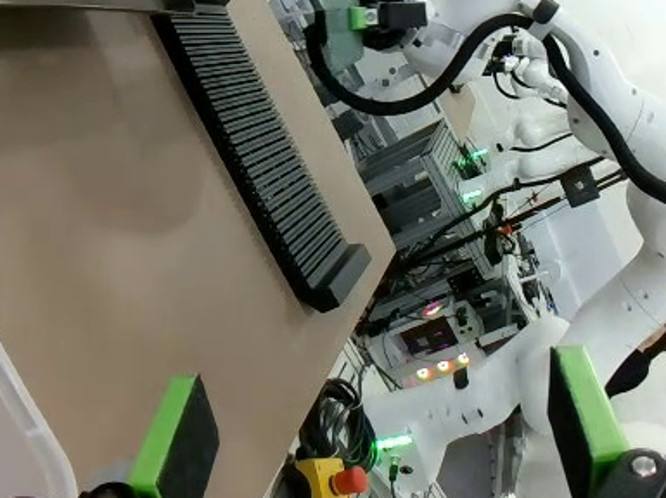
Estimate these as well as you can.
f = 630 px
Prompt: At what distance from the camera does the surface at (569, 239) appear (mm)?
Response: approx. 2559 millimeters

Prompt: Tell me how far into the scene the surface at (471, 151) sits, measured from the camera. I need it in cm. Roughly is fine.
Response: approx. 277 centimeters

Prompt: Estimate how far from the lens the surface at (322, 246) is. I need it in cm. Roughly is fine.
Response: approx. 87 centimeters

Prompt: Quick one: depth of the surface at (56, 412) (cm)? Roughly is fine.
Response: approx. 42 centimeters

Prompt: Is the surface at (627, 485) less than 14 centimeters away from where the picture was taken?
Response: yes

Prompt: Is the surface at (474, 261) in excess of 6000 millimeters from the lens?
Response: no

